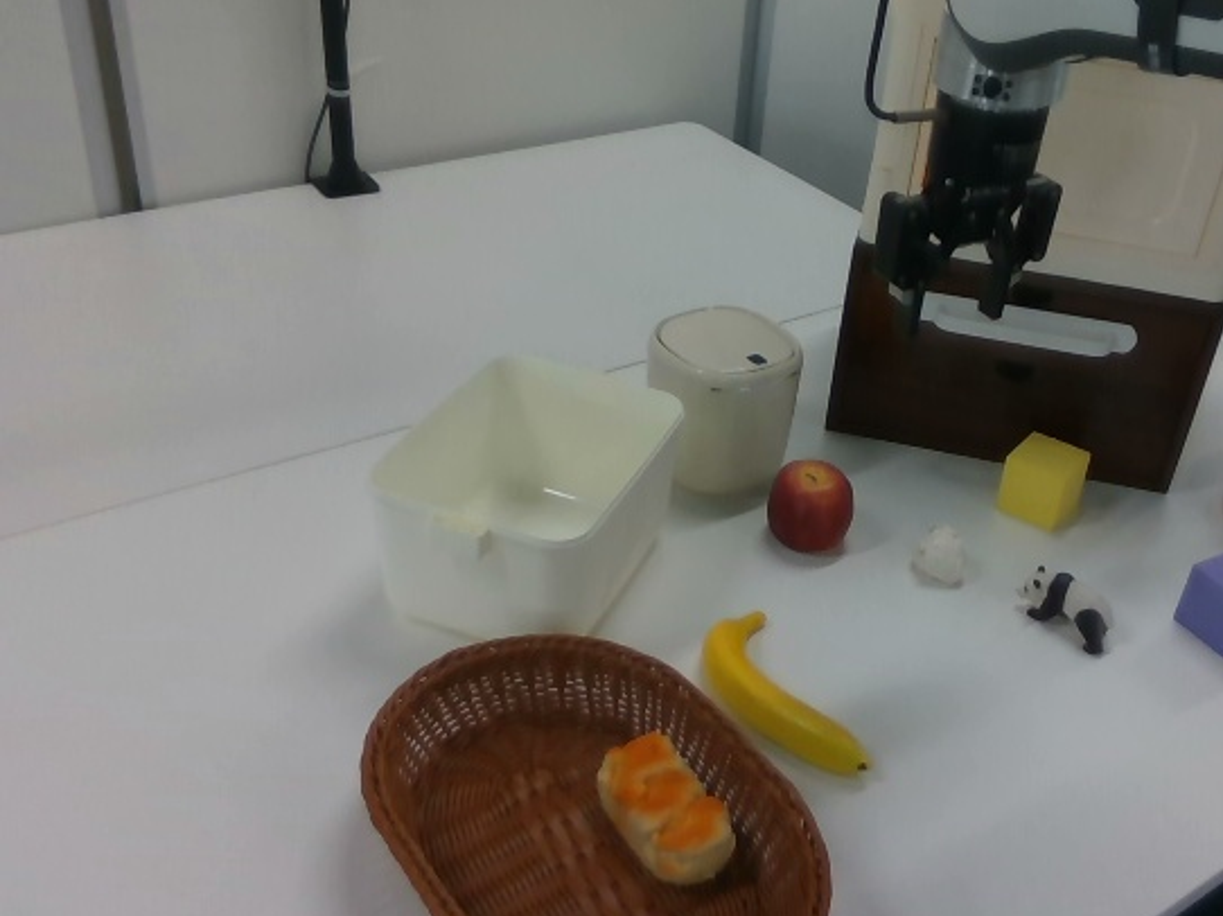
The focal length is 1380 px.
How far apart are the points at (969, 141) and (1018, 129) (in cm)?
3.2
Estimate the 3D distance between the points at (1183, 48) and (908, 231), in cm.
27.9
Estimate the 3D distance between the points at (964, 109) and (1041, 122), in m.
0.052
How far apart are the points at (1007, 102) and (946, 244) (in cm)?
10.9
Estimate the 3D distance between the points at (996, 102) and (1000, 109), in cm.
1.7
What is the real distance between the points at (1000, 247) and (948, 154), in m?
0.097
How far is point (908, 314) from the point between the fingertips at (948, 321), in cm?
4.7
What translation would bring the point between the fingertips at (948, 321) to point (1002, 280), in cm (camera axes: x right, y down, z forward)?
3.9, -2.9, -0.5
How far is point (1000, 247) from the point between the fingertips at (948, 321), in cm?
6.6
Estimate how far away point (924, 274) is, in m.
0.961
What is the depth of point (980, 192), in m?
0.947
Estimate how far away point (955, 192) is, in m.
0.937
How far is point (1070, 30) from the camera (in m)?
0.718
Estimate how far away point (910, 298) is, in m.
0.975
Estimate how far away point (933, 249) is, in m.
0.954
